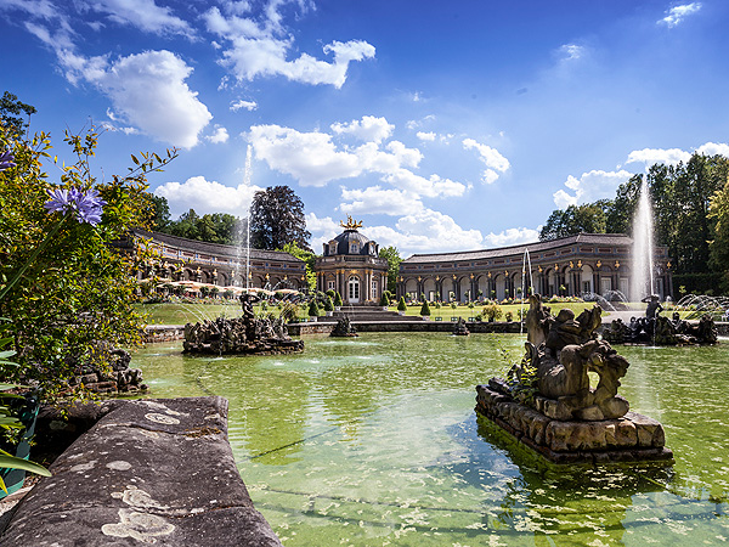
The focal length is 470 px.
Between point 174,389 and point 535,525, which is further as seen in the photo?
point 174,389

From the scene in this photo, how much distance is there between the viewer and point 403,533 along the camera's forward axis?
3.49 metres

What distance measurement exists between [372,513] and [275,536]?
2.67 meters

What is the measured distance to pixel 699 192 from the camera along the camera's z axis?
5224 cm

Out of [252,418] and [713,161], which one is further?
[713,161]

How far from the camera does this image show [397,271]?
68345 mm

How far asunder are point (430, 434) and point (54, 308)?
15.1ft

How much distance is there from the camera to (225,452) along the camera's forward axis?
7.85 feet

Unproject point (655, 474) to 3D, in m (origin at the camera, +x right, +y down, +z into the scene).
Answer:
(2.85, 1.97, 4.45)

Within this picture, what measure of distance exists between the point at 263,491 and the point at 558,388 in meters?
3.24

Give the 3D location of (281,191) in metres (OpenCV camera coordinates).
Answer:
(-13.10, -12.98, 74.61)

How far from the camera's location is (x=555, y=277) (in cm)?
5431

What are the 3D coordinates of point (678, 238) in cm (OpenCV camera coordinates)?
(3666, -403, 5283)

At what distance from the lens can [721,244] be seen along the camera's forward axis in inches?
1553

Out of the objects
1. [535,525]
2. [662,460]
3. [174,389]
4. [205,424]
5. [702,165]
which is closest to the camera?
[205,424]

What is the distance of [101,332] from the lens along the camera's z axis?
3.34 metres

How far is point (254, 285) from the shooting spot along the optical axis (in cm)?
6335

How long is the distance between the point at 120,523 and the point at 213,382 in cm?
952

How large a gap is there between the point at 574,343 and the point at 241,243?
68.9 meters

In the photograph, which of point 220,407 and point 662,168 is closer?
point 220,407

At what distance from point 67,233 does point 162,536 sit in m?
2.10

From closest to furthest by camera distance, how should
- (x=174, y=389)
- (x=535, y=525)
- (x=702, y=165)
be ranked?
(x=535, y=525) → (x=174, y=389) → (x=702, y=165)

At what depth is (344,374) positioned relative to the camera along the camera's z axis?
11.4 m
